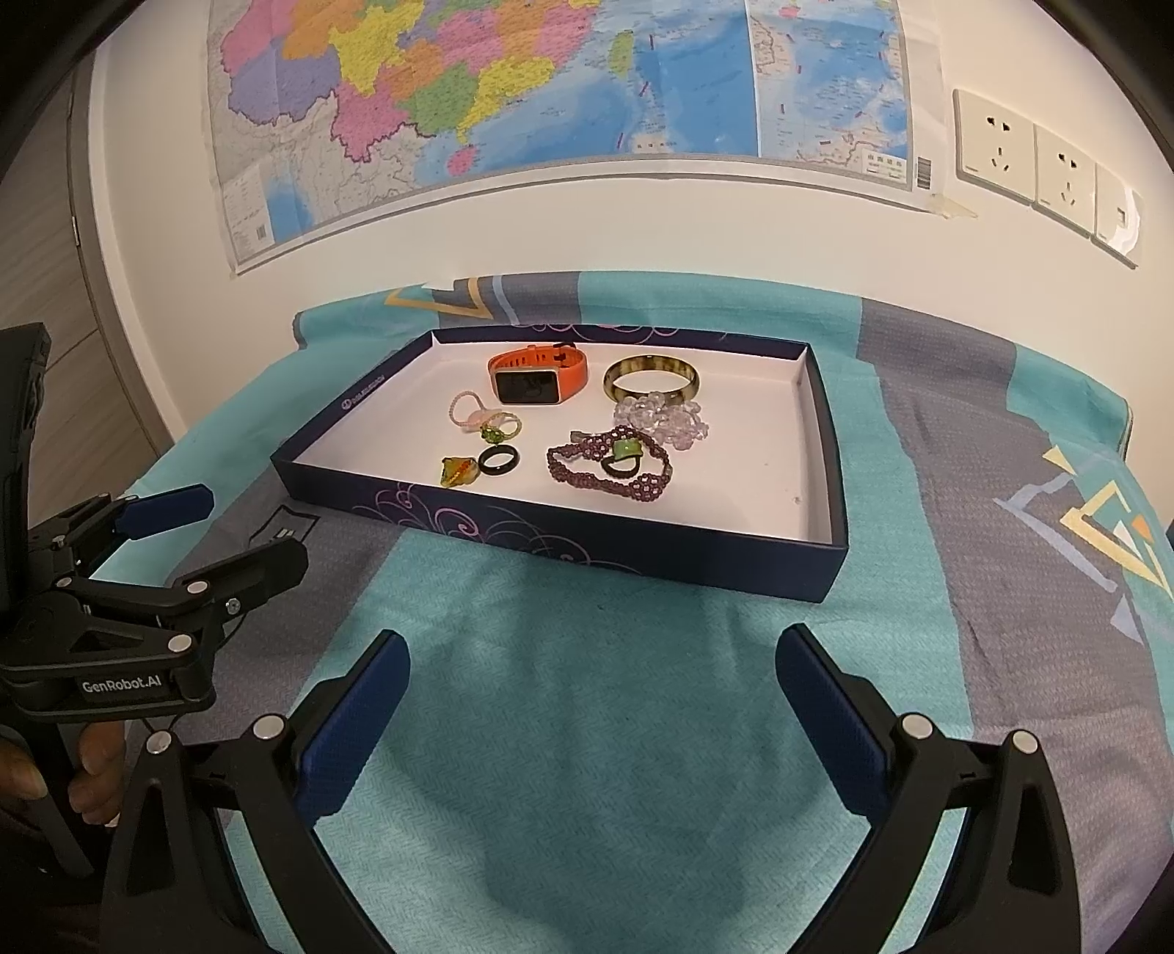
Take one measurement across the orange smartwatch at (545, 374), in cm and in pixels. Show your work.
True span ≈ 6.3 cm
Opposite edges: (490, 378), (587, 371)
Apparent span = √((587 − 490)² + (378 − 371)²) = 97 px
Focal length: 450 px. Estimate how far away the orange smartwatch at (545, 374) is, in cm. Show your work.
Distance from the camera = focal length × true span / apparent span = 450 × 6.3 / 97 = 29.2 cm
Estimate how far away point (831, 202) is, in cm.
26.8
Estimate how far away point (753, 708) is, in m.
0.13
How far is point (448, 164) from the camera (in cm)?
34.1
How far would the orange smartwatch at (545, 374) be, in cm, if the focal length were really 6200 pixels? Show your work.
Distance from the camera = focal length × true span / apparent span = 6200 × 6.3 / 97 = 402.7 cm
